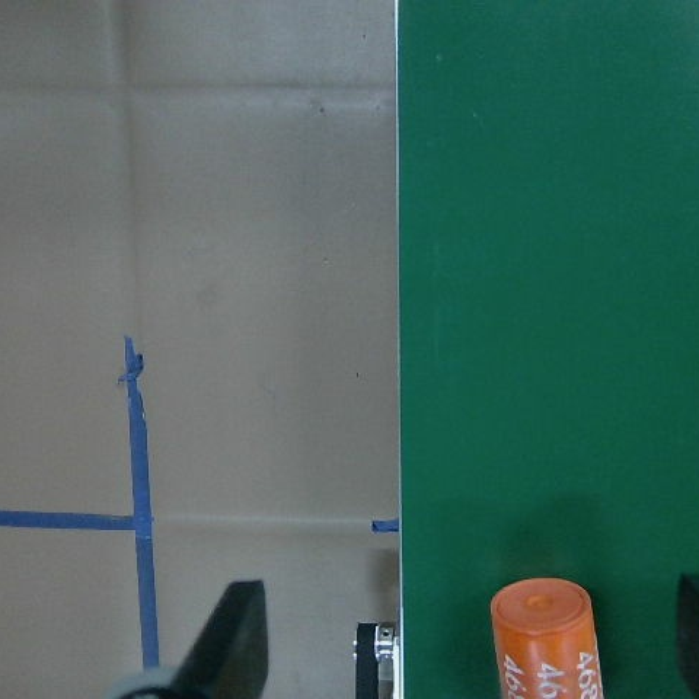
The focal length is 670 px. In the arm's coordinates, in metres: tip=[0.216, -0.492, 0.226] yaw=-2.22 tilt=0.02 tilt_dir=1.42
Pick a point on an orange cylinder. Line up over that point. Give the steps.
Orange cylinder: at (542, 615)
Spot straight below the gripper: (452, 442)
Offset right in the picture ≈ 0.036 m
Offset up in the picture ≈ -0.068 m
Picture right, in the arm's axes = (cos(yaw), sin(yaw)) = (cos(-2.22), sin(-2.22)) = (-0.605, -0.797)
Picture up, in the arm's axes = (-sin(yaw), cos(yaw)) = (0.797, -0.605)
Move = offset right × picture right + offset up × picture up = 0.036 × (-0.605, -0.797) + (-0.068) × (0.797, -0.605) = (-0.076, 0.012) m
Goal = tip + move = (0.216, -0.492) + (-0.076, 0.012) = (0.140, -0.480) m
Distance to move = √((-0.076)² + 0.012²) = 0.077 m
Lined up to begin with (within 0.02 m)? 0.077 ≥ 0.02, so no
